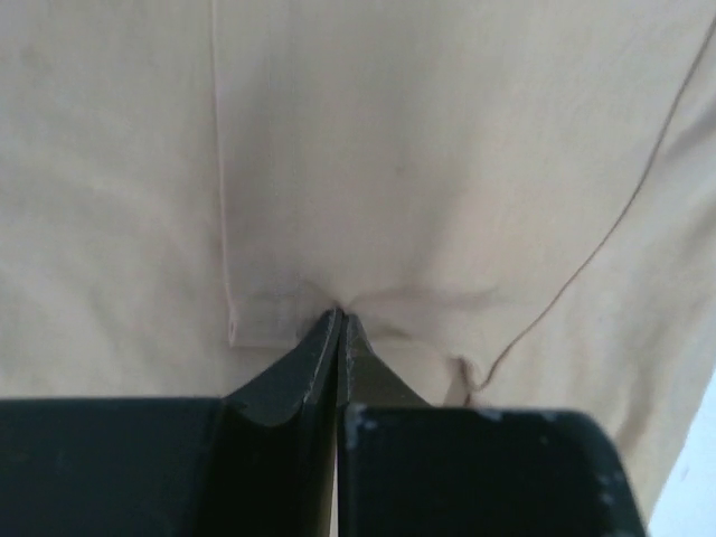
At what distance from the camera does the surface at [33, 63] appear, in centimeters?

12.1 cm

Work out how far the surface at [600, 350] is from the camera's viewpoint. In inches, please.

7.1 in

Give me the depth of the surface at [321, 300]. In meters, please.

0.153 m

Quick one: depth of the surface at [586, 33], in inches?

6.0 in

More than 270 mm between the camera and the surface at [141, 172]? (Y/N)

N

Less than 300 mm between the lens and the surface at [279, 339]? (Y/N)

Y

